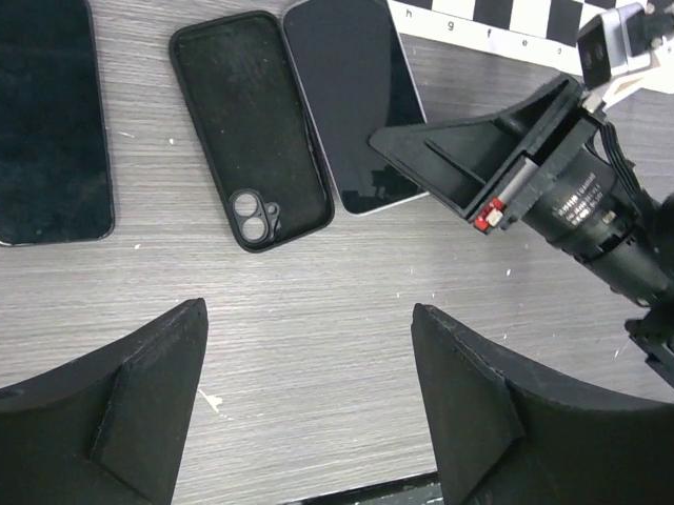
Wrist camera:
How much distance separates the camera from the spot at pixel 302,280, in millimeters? 345 mm
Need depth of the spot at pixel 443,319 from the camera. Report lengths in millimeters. 126 mm
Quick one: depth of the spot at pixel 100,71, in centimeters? 27 cm
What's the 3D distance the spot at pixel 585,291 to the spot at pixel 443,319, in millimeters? 403 mm
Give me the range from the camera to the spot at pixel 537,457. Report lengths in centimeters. 7 cm
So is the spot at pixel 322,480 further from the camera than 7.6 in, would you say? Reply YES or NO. YES
